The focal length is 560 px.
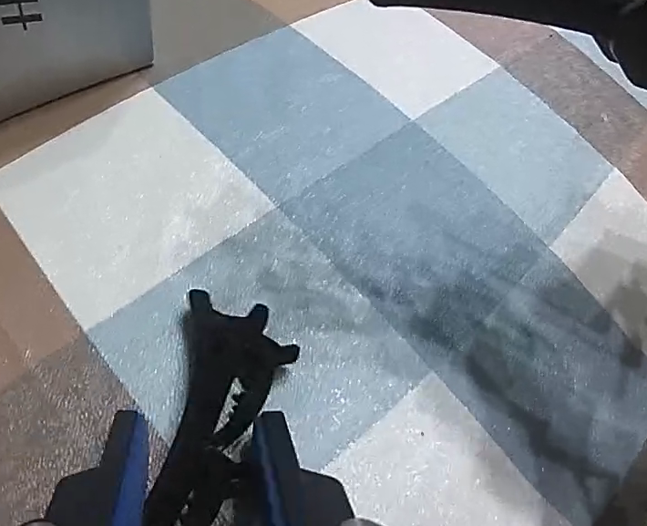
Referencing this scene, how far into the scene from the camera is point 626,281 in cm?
17.7

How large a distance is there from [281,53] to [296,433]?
0.447 ft

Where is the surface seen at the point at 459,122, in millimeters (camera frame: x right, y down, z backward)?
(51, -50, -196)

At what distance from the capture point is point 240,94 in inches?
7.17

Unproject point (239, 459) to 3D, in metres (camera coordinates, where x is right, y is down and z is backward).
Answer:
(-0.018, 0.045, -0.122)

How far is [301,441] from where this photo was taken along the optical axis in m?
0.128

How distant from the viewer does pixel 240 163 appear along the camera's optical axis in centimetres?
16.6

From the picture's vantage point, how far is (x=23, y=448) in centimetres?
11.2

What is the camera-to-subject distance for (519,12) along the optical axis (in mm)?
99

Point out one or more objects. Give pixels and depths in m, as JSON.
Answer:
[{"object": "checked tabletop", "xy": [380, 141], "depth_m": 0.182}]

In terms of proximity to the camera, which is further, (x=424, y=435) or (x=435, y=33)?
(x=435, y=33)

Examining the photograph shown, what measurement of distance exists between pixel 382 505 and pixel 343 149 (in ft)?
0.351

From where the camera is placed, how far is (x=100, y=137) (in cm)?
16.2

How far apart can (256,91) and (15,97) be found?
80 millimetres

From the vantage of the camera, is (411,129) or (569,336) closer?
(569,336)

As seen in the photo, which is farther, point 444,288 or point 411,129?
point 411,129

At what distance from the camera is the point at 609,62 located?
25.1 cm

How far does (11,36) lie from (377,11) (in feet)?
0.493
